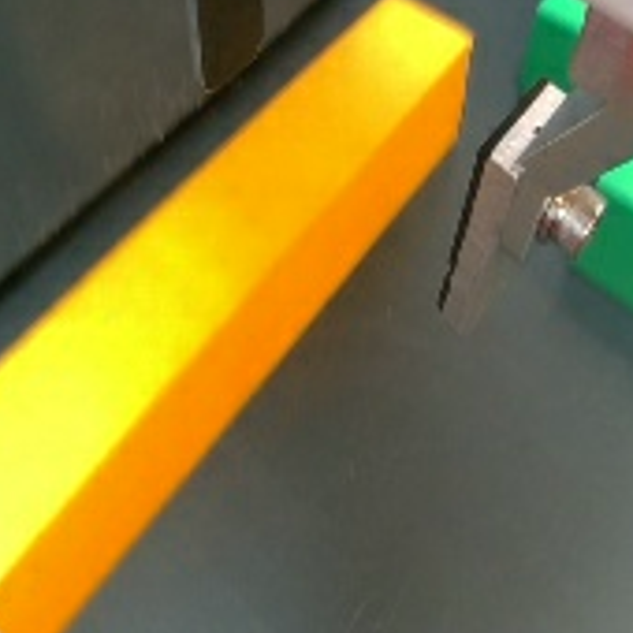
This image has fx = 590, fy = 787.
- the surface at (515, 195) camera distance: 11.5cm
- the surface at (42, 65) camera distance: 20.0cm
- the surface at (448, 225) camera distance: 21.7cm
- the surface at (396, 526) camera distance: 16.6cm
- the surface at (109, 631) camera distance: 15.3cm
- the surface at (627, 206) camera distance: 18.2cm
- measured depth of the surface at (340, 415): 18.1cm
- measured distance the surface at (42, 65) to the surface at (340, 415): 13.9cm
